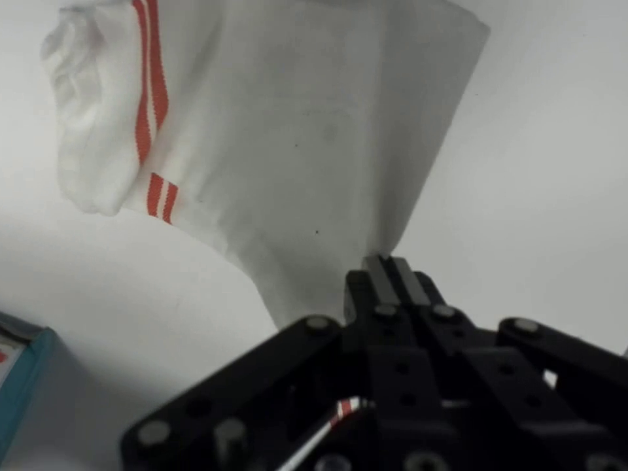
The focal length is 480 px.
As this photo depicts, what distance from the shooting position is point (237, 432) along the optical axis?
8.8 centimetres

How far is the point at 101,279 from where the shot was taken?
0.403m

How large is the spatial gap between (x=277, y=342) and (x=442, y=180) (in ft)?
1.022

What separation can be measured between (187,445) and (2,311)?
41.0 centimetres

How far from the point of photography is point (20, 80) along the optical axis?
1.041 feet

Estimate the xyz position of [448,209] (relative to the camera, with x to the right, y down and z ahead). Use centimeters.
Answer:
(11.3, -2.2, 40.9)

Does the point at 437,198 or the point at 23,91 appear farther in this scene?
the point at 437,198

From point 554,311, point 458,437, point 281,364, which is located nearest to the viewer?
point 458,437

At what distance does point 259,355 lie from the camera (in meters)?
0.109

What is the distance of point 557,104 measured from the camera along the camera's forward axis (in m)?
0.376

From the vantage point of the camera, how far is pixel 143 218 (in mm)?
379

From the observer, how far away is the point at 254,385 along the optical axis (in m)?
0.098

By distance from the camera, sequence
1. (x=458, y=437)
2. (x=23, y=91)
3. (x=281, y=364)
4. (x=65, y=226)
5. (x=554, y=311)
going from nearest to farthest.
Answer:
(x=458, y=437)
(x=281, y=364)
(x=23, y=91)
(x=65, y=226)
(x=554, y=311)

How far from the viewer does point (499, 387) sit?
95mm

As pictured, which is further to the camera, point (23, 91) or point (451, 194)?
point (451, 194)

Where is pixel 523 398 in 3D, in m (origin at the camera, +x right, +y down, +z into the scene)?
(0.039, 0.031, 0.092)

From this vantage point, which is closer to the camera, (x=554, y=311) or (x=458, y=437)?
(x=458, y=437)

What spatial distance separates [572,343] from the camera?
0.391ft

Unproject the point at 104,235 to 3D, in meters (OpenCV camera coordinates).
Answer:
(-0.170, 0.000, 0.383)

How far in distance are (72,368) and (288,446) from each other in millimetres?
411

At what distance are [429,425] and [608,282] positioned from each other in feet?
1.517

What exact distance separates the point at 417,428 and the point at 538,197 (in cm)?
38.0

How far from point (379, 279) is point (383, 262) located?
0.014 m
